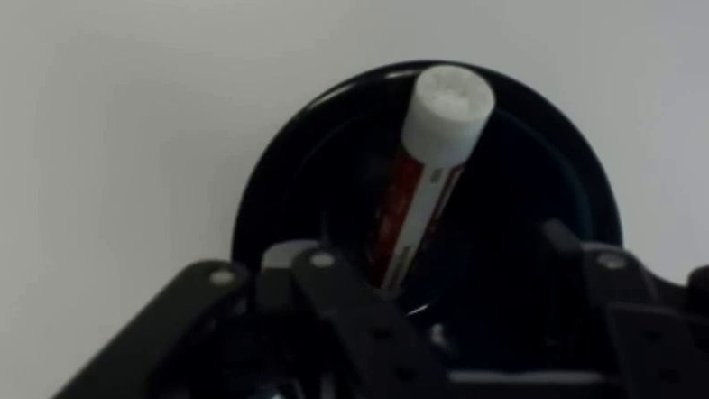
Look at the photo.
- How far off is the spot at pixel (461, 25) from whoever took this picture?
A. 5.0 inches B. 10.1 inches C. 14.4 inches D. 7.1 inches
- B
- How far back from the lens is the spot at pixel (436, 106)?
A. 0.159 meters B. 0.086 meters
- A
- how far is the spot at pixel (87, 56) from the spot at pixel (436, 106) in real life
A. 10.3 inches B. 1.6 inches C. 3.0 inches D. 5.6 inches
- D
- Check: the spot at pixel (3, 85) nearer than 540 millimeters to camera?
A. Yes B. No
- A
